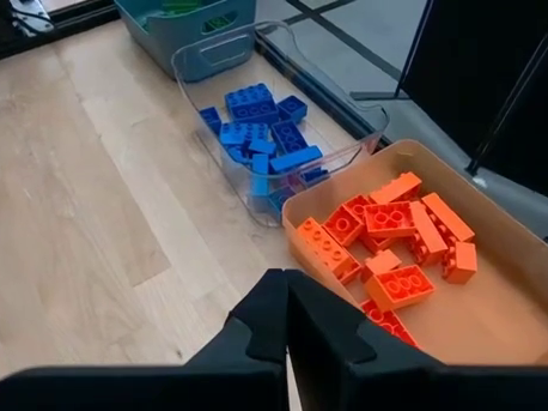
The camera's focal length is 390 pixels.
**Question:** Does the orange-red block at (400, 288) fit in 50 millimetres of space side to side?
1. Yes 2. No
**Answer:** 1

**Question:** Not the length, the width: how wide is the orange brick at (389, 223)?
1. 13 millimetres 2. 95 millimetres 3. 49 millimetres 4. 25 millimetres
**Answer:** 3

